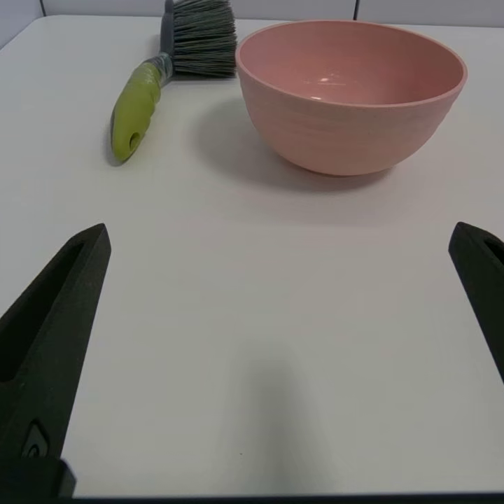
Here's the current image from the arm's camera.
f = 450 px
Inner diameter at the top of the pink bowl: 0.141 metres
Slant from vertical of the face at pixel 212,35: 65°
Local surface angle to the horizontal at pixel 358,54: 74°
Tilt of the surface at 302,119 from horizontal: 78°
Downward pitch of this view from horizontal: 43°
